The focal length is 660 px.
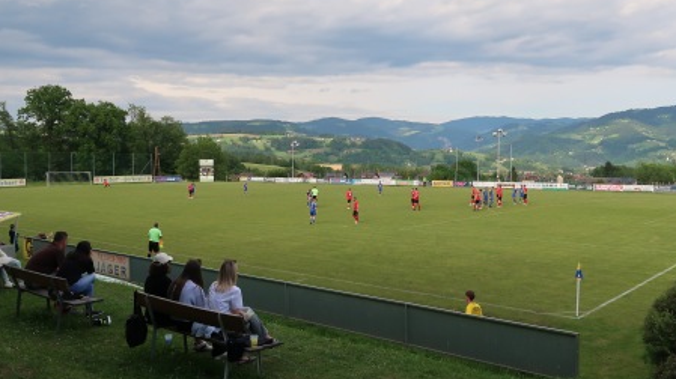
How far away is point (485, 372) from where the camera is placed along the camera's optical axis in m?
9.74

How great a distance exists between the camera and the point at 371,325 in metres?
12.3

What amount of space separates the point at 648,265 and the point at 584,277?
3913 mm

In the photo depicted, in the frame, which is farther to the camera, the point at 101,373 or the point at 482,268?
the point at 482,268

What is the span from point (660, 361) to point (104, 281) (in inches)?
472

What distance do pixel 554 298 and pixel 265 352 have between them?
34.2ft

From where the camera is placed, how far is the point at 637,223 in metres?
37.0

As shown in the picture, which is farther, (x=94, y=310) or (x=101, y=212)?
(x=101, y=212)

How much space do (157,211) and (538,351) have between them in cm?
3686

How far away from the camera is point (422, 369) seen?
896 centimetres

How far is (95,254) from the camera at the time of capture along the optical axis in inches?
760

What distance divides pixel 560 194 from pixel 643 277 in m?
50.4

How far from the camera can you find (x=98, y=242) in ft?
92.3

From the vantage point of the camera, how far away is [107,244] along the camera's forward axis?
2771 cm

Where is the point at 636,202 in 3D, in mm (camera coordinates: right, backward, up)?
(26095, -56057, -1130)

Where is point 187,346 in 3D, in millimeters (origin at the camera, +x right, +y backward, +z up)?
(-2002, -8889, -2099)

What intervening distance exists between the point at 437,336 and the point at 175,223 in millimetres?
26900

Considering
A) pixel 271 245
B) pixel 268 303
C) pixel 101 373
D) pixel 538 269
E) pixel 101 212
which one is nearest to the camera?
pixel 101 373

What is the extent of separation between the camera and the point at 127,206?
4727 cm

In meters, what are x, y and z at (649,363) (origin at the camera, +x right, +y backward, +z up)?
(4.93, -10.14, -2.75)

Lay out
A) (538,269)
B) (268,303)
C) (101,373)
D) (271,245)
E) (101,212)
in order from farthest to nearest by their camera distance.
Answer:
1. (101,212)
2. (271,245)
3. (538,269)
4. (268,303)
5. (101,373)

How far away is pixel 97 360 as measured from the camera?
8316 millimetres

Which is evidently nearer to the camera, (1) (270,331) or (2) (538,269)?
(1) (270,331)
